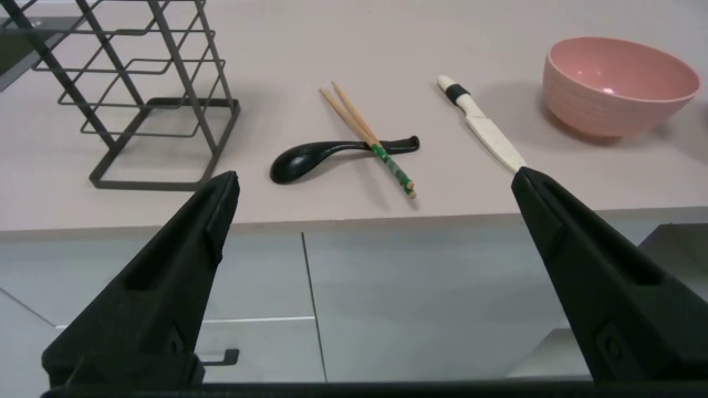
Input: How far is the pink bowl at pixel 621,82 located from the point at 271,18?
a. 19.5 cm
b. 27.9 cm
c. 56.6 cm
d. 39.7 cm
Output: c.
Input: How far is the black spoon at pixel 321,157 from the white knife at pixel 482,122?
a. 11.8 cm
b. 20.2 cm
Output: b.
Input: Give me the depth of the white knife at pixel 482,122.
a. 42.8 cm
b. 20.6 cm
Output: a.
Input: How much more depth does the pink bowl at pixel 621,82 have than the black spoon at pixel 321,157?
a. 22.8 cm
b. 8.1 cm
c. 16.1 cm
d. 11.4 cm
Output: b.
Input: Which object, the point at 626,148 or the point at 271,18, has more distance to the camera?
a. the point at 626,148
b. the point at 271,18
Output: b.
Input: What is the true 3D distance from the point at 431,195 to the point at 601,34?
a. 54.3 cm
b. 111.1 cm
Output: a.
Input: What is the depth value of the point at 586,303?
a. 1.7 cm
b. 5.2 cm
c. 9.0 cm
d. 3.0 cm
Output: c.
